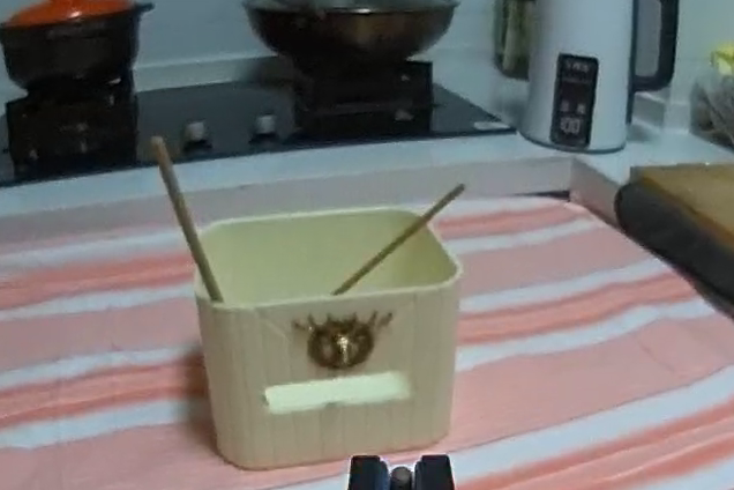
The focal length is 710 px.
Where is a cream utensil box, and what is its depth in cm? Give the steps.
Pixel: (313, 378)
Edges: (203, 347), (456, 326)
Apparent size = √((456 - 203)² + (347 - 326)²) = 254 px
Real size ≈ 15.4 cm
Depth = focal length × real size / apparent size = 710 × 15.4 / 254 = 43.0 cm
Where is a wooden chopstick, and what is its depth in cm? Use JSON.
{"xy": [409, 227], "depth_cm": 52.8}
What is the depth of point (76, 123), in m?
0.902
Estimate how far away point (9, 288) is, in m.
0.646
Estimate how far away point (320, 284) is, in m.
0.537
